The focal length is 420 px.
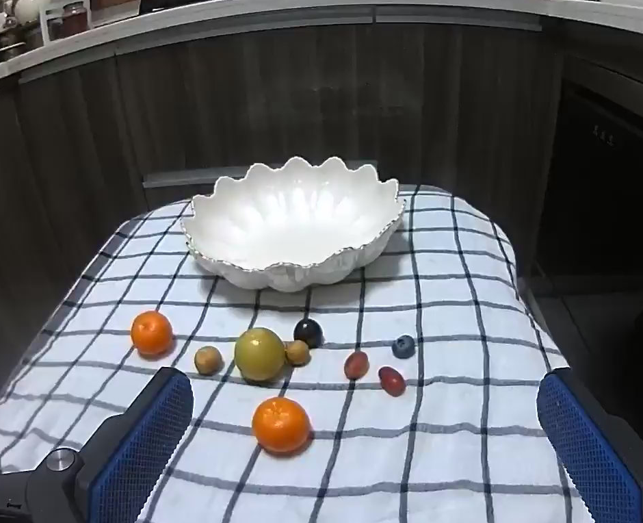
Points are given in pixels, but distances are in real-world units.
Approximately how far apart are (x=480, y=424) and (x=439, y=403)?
1.58 inches

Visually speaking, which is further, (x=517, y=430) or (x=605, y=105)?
(x=605, y=105)

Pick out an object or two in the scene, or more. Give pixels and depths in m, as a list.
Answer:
- white scalloped bowl [295, 225]: 0.596 m
- checked cloth [360, 479]: 0.279 m
- dark grape [307, 332]: 0.400 m
- green apple [259, 354]: 0.359 m
- blueberry [403, 347]: 0.374 m

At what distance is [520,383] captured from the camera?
12.78 inches

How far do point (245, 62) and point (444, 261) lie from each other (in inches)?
23.60

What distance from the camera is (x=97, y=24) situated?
1207mm

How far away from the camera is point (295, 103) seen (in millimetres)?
845

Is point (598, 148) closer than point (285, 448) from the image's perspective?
No

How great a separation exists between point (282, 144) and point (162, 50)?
0.349 m

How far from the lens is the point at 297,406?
0.312 metres

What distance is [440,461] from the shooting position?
11.07 inches

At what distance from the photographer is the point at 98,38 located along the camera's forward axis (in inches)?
29.66

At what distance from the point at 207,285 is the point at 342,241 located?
183 mm

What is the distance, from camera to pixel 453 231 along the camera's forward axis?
1.792ft

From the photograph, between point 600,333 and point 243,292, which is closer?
point 243,292

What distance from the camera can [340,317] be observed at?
0.439m

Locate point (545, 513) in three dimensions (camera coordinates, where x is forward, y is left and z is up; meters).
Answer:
(0.225, -0.150, -0.179)

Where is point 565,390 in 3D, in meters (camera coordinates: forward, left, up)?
(0.086, -0.058, -0.032)
